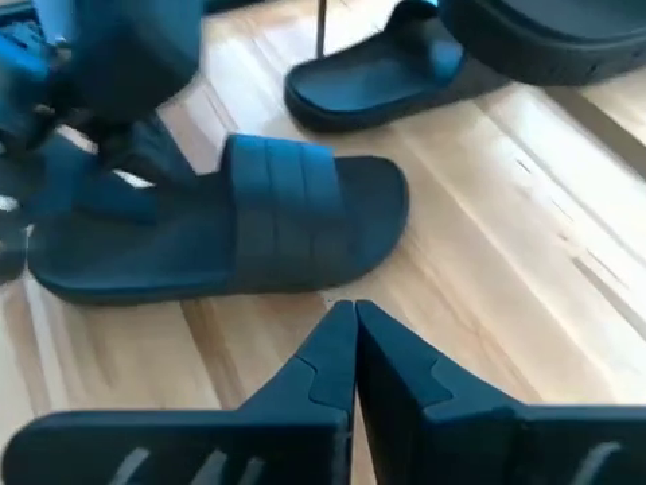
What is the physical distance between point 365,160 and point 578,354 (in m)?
0.197

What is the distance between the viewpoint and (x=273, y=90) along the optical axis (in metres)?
0.406

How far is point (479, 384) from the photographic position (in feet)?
0.215

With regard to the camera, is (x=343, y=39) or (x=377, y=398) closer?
(x=377, y=398)

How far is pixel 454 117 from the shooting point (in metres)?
0.398

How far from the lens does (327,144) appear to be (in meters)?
0.374

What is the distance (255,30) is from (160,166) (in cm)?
28.1

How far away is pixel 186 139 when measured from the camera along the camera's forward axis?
370 mm

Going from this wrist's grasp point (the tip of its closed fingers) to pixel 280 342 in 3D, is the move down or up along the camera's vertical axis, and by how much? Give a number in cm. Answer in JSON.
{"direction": "down", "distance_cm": 4.5}

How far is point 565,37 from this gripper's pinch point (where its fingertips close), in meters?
0.145

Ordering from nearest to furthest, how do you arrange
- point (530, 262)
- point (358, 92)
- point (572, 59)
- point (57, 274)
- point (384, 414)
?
point (384, 414) → point (572, 59) → point (57, 274) → point (530, 262) → point (358, 92)

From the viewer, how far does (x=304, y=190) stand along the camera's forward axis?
27.8cm

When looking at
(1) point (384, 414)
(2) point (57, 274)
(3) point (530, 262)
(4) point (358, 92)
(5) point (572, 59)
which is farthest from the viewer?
(4) point (358, 92)

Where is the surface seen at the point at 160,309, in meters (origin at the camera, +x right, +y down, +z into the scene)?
(-0.107, 0.044, 0.286)

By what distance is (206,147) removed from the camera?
0.366m

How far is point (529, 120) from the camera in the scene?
0.400 meters

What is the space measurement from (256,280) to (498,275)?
172 mm

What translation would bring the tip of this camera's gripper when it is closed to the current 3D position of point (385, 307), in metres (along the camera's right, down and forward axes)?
(0.033, 0.025, 0.187)

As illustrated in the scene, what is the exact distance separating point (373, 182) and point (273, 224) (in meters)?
0.096

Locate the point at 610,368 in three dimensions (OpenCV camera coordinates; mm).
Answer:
(185, 81, 280)

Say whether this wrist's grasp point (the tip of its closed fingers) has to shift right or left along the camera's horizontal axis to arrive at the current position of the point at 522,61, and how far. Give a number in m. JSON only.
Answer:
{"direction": "right", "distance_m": 0.073}

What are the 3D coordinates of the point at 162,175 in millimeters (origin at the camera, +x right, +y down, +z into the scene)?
(-89, -37, 242)

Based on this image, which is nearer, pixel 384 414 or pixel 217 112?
pixel 384 414

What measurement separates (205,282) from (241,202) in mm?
55

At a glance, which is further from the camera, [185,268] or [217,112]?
[217,112]

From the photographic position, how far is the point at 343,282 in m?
0.296

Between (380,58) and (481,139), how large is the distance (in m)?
0.119
